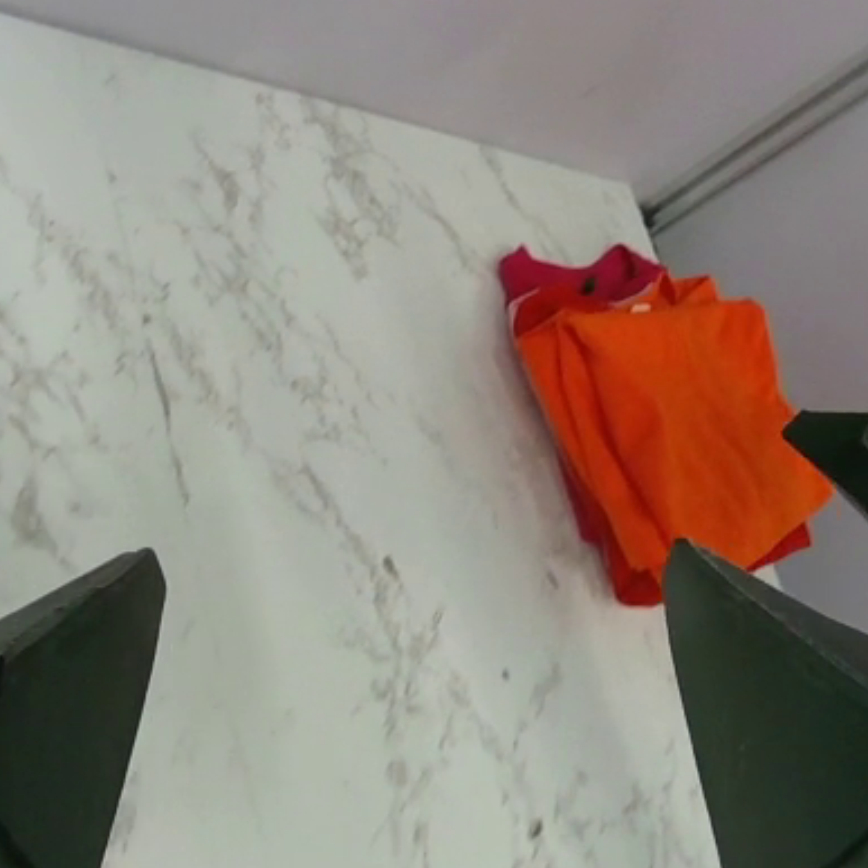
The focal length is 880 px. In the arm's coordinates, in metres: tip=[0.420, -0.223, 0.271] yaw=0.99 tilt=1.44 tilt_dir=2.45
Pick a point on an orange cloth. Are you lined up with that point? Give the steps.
Orange cloth: at (658, 384)
Where the gripper would land, going straight down: (6, 784)
Error right in the image ≈ 0.321 m
Error up in the image ≈ 0.265 m
Image right, in the arm's axes = (cos(yaw), sin(yaw)) = (cos(0.99), sin(0.99)) = (0.549, 0.836)
Image up, in the arm's axes = (-sin(yaw), cos(yaw)) = (-0.836, 0.549)
Move = error right × image right + error up × image up = 0.321 × (0.549, 0.836) + 0.265 × (-0.836, 0.549) = (-0.045, 0.414) m
New position = tip + move = (0.420, -0.223) + (-0.045, 0.414) = (0.375, 0.191) m
Length of the move = √((-0.045)² + 0.414²) = 0.416 m
Lined up (within 0.02 m)? 0.416 ≥ 0.02, so no
